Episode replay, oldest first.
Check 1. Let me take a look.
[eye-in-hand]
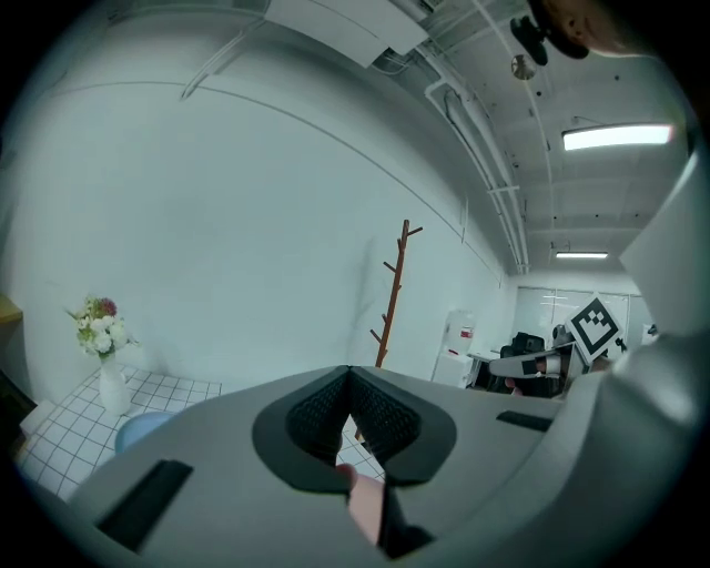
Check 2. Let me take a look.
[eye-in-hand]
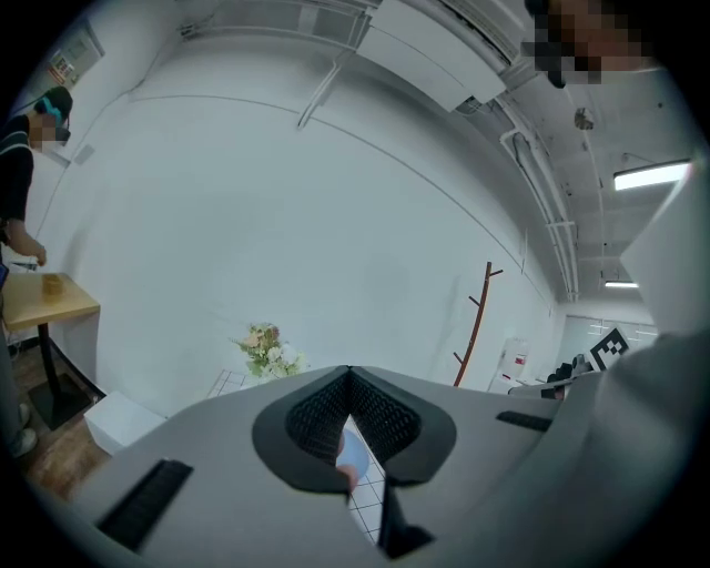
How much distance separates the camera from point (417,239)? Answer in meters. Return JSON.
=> {"estimate_m": 0.92}
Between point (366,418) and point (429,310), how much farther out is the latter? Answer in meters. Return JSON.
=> {"estimate_m": 0.88}
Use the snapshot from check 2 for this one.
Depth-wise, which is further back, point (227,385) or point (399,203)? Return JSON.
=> {"estimate": "point (399,203)"}
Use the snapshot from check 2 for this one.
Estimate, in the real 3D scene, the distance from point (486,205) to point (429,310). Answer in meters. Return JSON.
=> {"estimate_m": 1.19}
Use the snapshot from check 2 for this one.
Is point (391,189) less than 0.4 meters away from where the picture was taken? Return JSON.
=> {"estimate": false}
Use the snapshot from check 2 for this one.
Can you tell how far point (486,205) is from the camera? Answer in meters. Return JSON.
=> {"estimate_m": 1.21}
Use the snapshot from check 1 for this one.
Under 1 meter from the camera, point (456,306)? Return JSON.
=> {"estimate": false}
